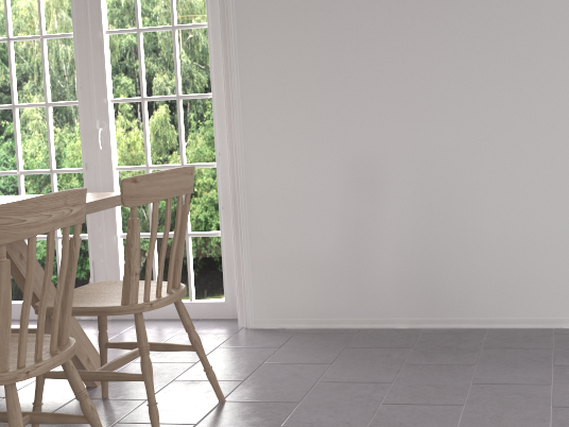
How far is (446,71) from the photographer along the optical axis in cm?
431

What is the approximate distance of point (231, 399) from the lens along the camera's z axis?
3621 mm

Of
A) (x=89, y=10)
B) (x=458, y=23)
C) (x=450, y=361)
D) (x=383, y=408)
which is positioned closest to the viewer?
(x=383, y=408)

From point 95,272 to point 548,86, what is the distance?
2579 mm

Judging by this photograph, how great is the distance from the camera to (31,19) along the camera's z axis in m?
5.11

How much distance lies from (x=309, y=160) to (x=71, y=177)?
1403 millimetres

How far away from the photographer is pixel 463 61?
14.0 feet

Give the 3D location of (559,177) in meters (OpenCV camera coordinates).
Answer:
(1.26, -0.16, 4.22)

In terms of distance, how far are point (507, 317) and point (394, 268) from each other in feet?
1.90

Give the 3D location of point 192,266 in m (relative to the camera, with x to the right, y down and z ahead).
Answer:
(-0.48, 0.27, 5.03)

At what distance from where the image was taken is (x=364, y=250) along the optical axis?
453cm

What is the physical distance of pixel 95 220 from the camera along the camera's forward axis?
16.9 ft

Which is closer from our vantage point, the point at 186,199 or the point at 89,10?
the point at 186,199

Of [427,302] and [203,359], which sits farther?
[427,302]

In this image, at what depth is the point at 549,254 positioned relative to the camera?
14.0 ft

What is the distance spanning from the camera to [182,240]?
343 centimetres

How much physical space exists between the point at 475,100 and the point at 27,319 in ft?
8.13

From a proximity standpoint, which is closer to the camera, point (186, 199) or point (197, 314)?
point (186, 199)

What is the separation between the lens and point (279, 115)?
457 cm

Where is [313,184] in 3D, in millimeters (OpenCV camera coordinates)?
(142, -142, 4558)

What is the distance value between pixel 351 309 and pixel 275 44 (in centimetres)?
134

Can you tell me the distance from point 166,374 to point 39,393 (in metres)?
0.76

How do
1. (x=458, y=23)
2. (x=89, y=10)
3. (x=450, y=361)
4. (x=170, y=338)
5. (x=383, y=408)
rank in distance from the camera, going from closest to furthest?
(x=383, y=408)
(x=450, y=361)
(x=458, y=23)
(x=170, y=338)
(x=89, y=10)
